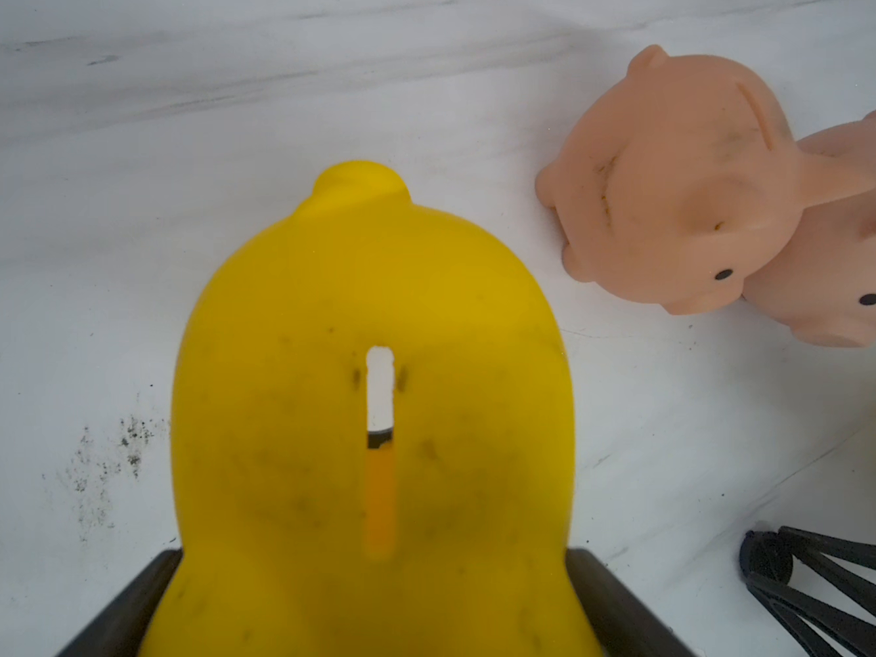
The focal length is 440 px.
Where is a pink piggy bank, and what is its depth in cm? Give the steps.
Pixel: (681, 182)
Edges: (589, 109), (762, 264)
Span in pixels = √((762 - 589)² + (264 - 109)²) = 232 px
Actual span ≈ 10.5 cm
Distance = focal length · actual span / span in pixels = 440 · 10.5 / 232 = 19.9 cm
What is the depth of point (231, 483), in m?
0.075
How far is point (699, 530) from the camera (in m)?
0.278
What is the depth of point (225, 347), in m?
0.078
